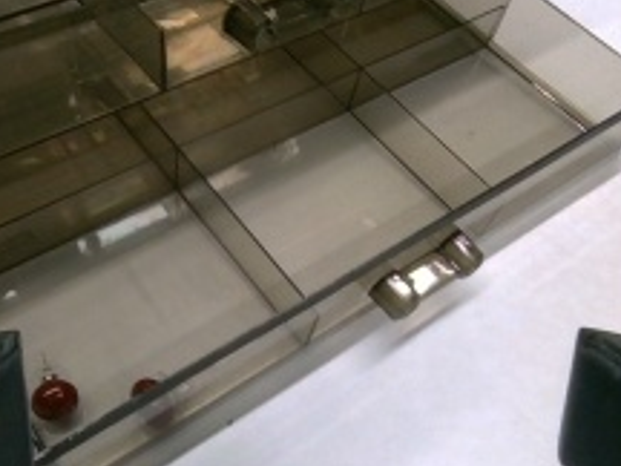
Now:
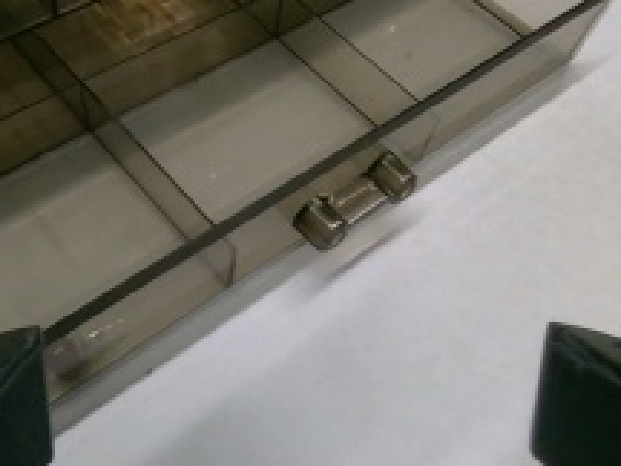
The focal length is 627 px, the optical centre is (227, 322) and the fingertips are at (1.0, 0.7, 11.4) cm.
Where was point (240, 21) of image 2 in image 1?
[320, 97]
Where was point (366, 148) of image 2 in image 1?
[440, 229]
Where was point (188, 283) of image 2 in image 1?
[269, 343]
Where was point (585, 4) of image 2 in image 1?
out of view
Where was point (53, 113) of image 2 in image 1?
[146, 173]
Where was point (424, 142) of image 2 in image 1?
[486, 218]
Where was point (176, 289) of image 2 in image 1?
[259, 348]
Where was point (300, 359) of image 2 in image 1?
[369, 418]
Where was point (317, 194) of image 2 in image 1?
[393, 268]
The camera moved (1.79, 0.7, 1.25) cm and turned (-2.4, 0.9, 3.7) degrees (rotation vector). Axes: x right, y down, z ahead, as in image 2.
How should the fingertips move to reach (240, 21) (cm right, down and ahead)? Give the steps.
Match in image 1: (320, 97)
Lens distortion: small
Corrected for the turn = (320, 97) rotated by (2.4, -0.9, -3.7) degrees = (296, 62)
Parallax in x = 296 - 240 = 56 px
Pixels from centre = 296 - 227 = 69 px
Depth = (focal length * move right - pixels from centre * move ahead) / parallax = (627 * 1.79 - 69 * 1.25) / 56 = (1122.33 - 86.25) / 56 = 1036.08 / 56 = 18.5 cm
Right of the camera = (x - centre x) * depth / focal length = (240 - 227) * 18.5 / 627 = 0.4 cm
Down from the camera = (y - centre y) * depth / focal length = (21 - 322) * 18.5 / 627 = -8.9 cm
Offset = (right, down, depth) - fingertips = (0.4, -8.9, 18.5) - (1.0, 0.7, 11.4) = (-0.6, -9.6, 7.1) cm
Between the fingers? no
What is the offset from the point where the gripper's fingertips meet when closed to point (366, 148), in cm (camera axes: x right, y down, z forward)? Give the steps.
Match in image 1: (440, 229)
Lens distortion: small
Corrected for the turn = (440, 229) rotated by (2.4, -0.9, -3.7) degrees = (423, 189)
Parallax in x = 423 - 366 = 57 px
Pixels from centre = 423 - 227 = 196 px
Depth = (focal length * move right - pixels from centre * move ahead) / parallax = (627 * 1.79 - 196 * 1.25) / 57 = (1122.33 - 245) / 57 = 877.33 / 57 = 15.4 cm
Right of the camera = (x - centre x) * depth / focal length = (366 - 227) * 15.4 / 627 = 3.4 cm
Down from the camera = (y - centre y) * depth / focal length = (148 - 322) * 15.4 / 627 = -4.3 cm
Offset = (right, down, depth) - fingertips = (3.4, -4.3, 15.4) - (1.0, 0.7, 11.4) = (2.4, -5.0, 4.0) cm
Between the fingers? no
